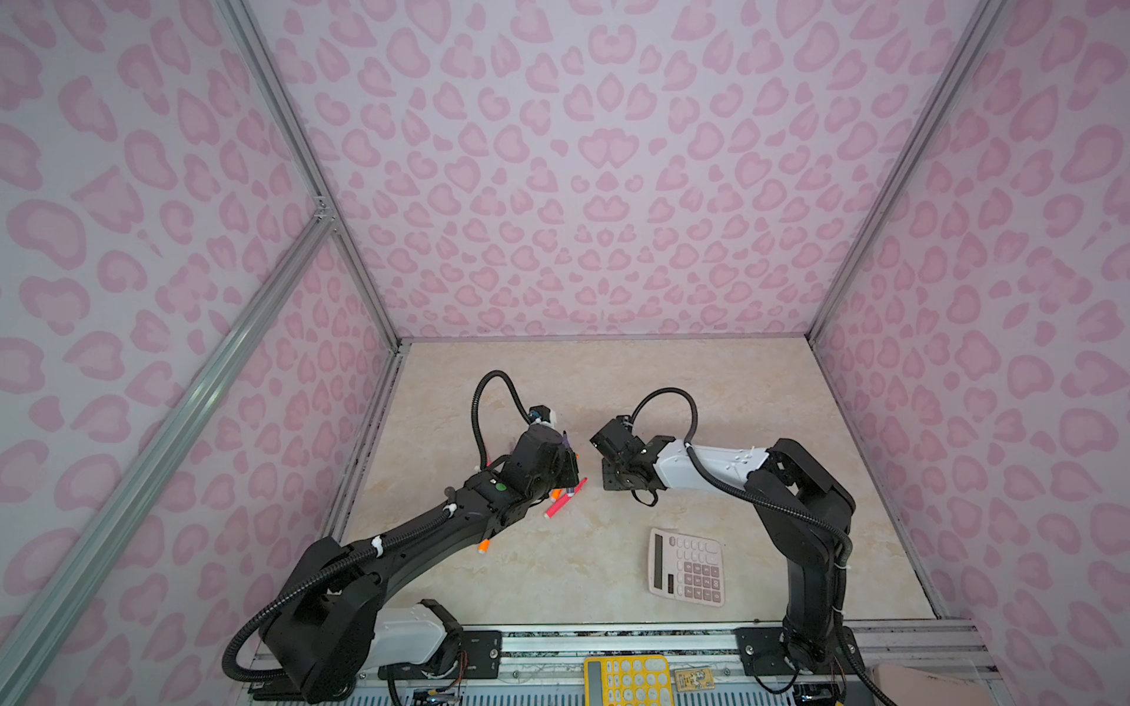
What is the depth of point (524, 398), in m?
1.109
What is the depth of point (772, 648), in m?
0.751
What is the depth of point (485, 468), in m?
0.666
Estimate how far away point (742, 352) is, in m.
1.209
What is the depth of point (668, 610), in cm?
79.5
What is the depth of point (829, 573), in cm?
54.4
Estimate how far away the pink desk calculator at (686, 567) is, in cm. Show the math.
Endpoints: (680, 599), (692, 535)
Physical size ~ 11.6 cm
Size in the image = sqrt((692 - 680)**2 + (599 - 535)**2) = 65 px
Focal length ~ 440 px
Distance = focal length * physical size / size in the image = 440 * 11.6 / 65 = 78.5 cm
